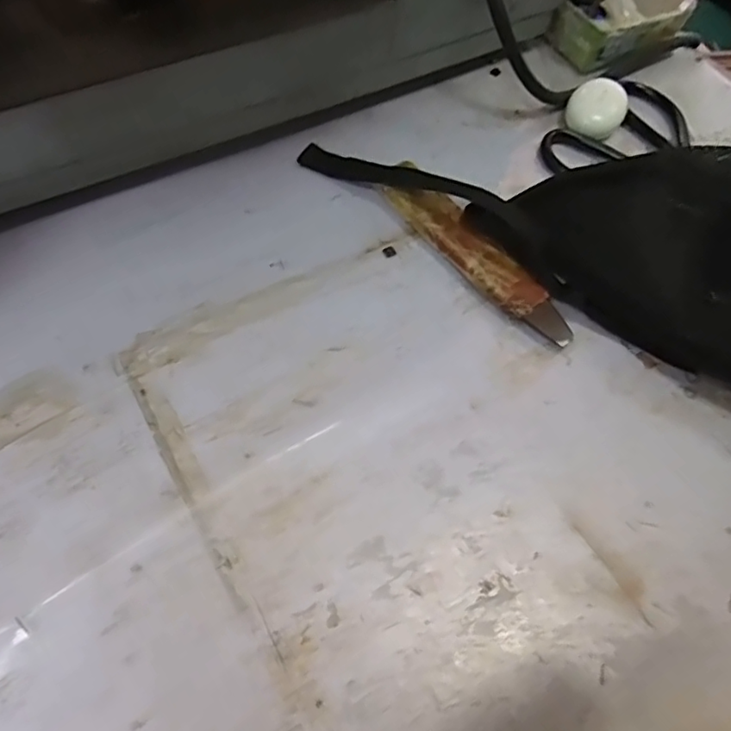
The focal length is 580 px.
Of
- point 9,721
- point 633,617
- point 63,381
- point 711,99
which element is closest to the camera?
point 9,721

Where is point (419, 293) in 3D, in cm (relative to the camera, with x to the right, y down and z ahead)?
(3.8, -5.1, 40.8)

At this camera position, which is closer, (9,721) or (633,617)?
(9,721)

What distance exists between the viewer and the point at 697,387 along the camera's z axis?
38.2 cm

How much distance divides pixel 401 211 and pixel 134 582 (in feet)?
0.990

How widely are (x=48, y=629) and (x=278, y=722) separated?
12.5 cm

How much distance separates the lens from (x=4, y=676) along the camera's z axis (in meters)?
0.282

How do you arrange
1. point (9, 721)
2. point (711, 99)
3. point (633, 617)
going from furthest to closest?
1. point (711, 99)
2. point (633, 617)
3. point (9, 721)

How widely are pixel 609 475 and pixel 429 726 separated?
17.5 centimetres

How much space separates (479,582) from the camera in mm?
319

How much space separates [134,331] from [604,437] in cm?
31.2

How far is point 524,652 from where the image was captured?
302 mm

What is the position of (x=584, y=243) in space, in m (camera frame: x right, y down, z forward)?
(0.152, -0.085, 0.399)

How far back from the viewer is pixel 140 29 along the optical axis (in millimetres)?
387

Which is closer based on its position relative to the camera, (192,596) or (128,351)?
(192,596)

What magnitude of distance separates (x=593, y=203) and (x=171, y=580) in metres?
0.356

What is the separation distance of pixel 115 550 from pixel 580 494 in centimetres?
26.8

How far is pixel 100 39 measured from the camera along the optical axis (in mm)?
381

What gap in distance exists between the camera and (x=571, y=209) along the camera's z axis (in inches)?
15.67

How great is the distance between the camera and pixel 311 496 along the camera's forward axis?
1.099 feet

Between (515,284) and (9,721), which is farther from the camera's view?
(515,284)

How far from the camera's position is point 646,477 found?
35.2 cm

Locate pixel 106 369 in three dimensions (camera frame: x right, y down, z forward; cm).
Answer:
(-16.3, 0.2, 36.3)
